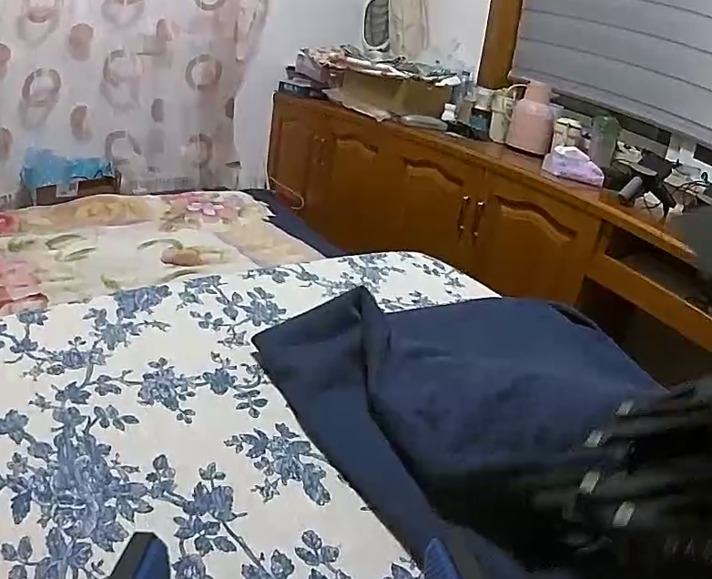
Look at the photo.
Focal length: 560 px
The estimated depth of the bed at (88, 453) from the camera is 0.24 m.
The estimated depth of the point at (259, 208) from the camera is 1.48 m.
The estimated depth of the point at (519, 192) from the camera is 1.40 m.
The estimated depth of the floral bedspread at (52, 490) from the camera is 0.21 m.
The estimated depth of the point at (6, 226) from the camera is 1.13 m.
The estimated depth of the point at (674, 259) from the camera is 1.21 m.
